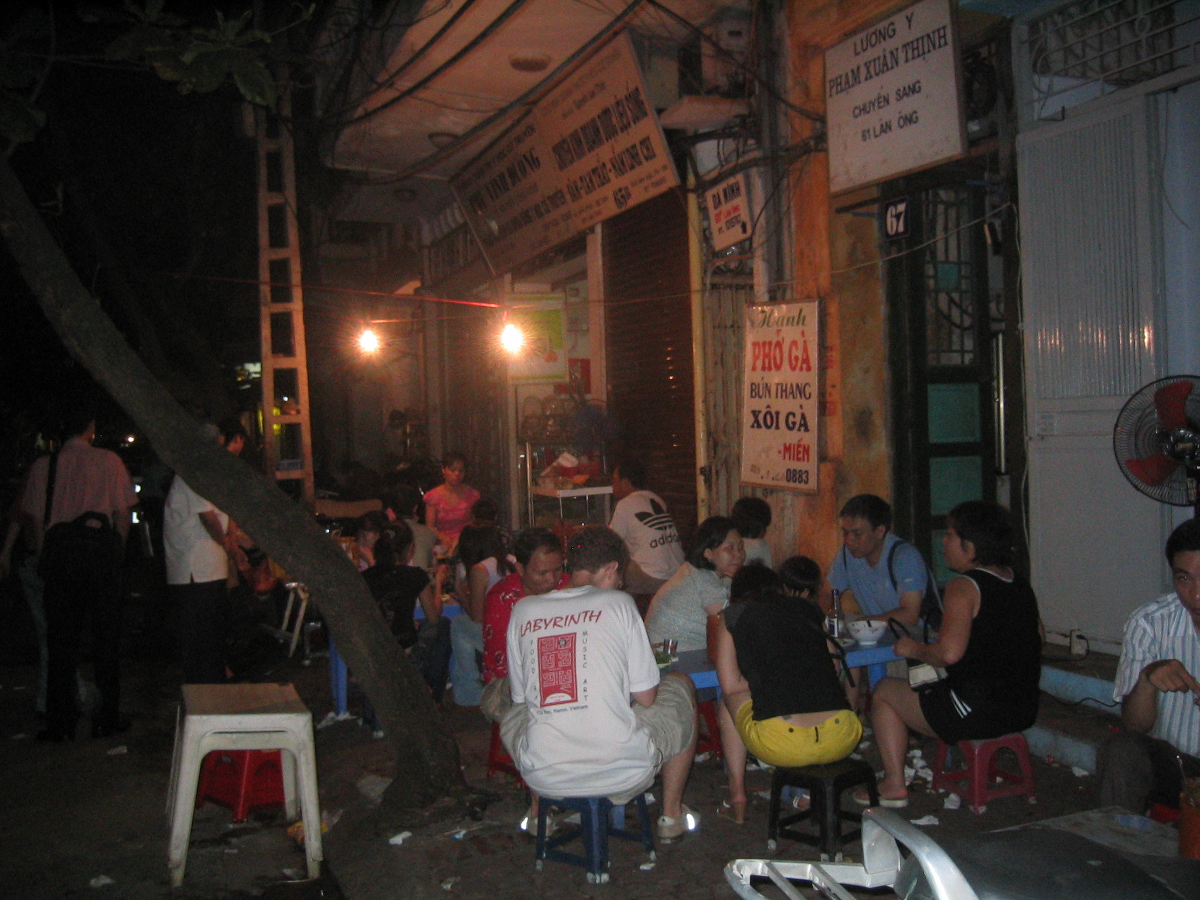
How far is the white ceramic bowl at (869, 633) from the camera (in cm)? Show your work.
Endpoints: (847, 627), (887, 627)
Actual size ≈ 22.0 cm
Apparent size = 887 − 847 = 40 px
Focal length ≈ 970 px
Distance from the camera = focal length × actual size / apparent size = 970 × 22.0 / 40 = 533.5 cm
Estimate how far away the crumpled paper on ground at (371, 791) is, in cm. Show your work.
Endpoints: (387, 776), (371, 803)
Actual size ≈ 17.9 cm
Apparent size = √((387 − 371)² + (803 − 776)²) = 31 px
Distance from the camera = focal length × actual size / apparent size = 970 × 17.9 / 31 = 560.1 cm
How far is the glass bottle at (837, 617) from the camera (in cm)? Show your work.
Endpoints: (832, 588), (836, 640)
Actual size ≈ 28.9 cm
Apparent size = √((836 − 832)² + (640 − 588)²) = 52 px
Distance from the camera = focal length × actual size / apparent size = 970 × 28.9 / 52 = 539.1 cm
